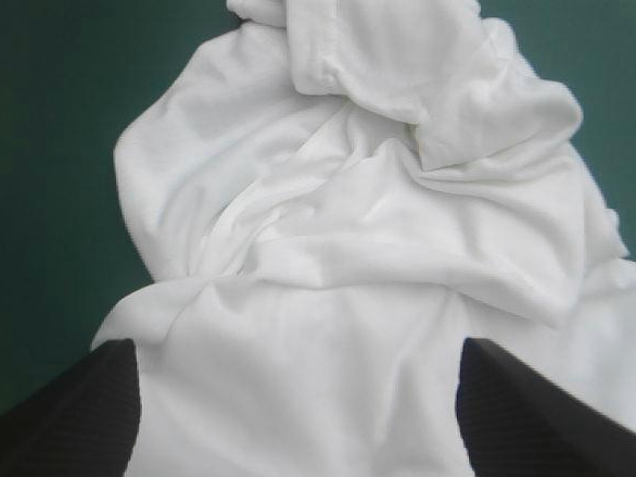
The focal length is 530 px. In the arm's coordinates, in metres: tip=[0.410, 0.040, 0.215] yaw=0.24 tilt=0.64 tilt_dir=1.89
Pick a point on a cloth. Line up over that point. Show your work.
Cloth: at (358, 192)
Where the gripper would land: (306, 382)
Offset right in the picture ~ 0.025 m
Offset up in the picture ~ 0.089 m
Picture right, in the arm's axes = (cos(yaw), sin(yaw)) = (cos(0.24), sin(0.24)) = (0.971, 0.238)
Picture up, in the arm's axes = (-sin(yaw), cos(yaw)) = (-0.238, 0.971)
Move = offset right * picture right + offset up * picture up = 0.025 * (0.971, 0.238) + 0.089 * (-0.238, 0.971) = (0.003, 0.092) m
Target = tip + move = (0.410, 0.040) + (0.003, 0.092) = (0.413, 0.132) m
Distance to move = sqrt(0.003**2 + 0.092**2) = 0.092 m
Lined up before the move (within 0.02 m)? 0.092 >= 0.02, so no
